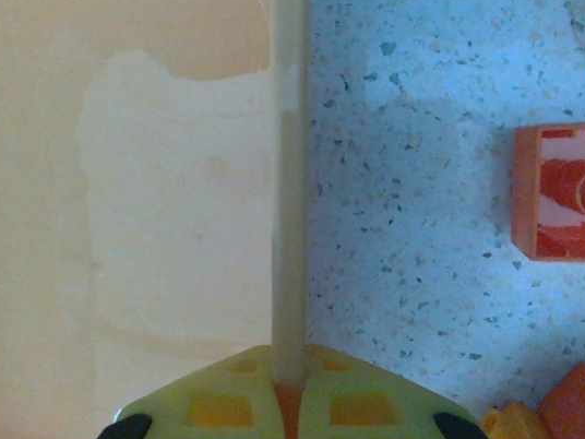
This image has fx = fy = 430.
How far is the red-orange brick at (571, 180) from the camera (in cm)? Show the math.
Physical size ≈ 3.3 cm
Edge pixels: (571, 125), (571, 261)
Size in the image = 261 − 125 = 136 px
Distance from the camera = focal length × physical size / size in the image = 430 × 3.3 / 136 = 10.4 cm
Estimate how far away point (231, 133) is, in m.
0.132
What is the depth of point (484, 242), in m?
0.123
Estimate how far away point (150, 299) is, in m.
0.145
